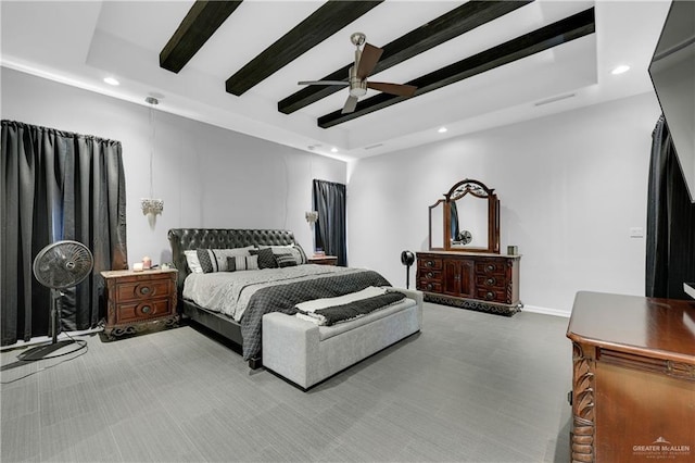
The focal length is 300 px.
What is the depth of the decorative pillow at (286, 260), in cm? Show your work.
Edges: (275, 260), (296, 261)
Physical size ≈ 32.8 cm
Apparent size = √((296 − 275)² + (261 − 260)²) = 21 px
Depth = focal length × physical size ÷ apparent size = 300 × 32.8 ÷ 21 = 468.6 cm
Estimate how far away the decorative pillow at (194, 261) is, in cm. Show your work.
Edges: (189, 249), (196, 273)
Physical size ≈ 34.7 cm
Apparent size = √((196 − 189)² + (273 − 249)²) = 25 px
Depth = focal length × physical size ÷ apparent size = 300 × 34.7 ÷ 25 = 416.4 cm
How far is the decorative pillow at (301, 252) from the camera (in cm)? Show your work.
Edges: (296, 243), (305, 263)
Physical size ≈ 39.2 cm
Apparent size = √((305 − 296)² + (263 − 243)²) = 22 px
Depth = focal length × physical size ÷ apparent size = 300 × 39.2 ÷ 22 = 534.5 cm
